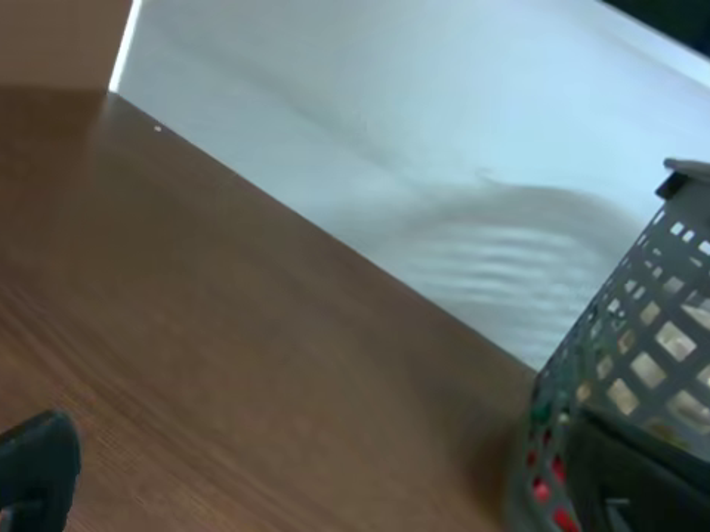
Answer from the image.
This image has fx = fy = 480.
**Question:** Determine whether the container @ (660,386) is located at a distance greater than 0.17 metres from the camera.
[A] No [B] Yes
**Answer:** B

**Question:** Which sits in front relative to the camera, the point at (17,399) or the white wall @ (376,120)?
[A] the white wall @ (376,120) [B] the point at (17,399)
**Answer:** B

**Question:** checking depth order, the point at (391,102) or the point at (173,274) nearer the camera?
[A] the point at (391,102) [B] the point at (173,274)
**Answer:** B

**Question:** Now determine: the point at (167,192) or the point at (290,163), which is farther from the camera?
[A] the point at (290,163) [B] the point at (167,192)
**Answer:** A

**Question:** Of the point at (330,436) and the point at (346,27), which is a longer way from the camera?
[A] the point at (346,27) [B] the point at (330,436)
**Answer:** A

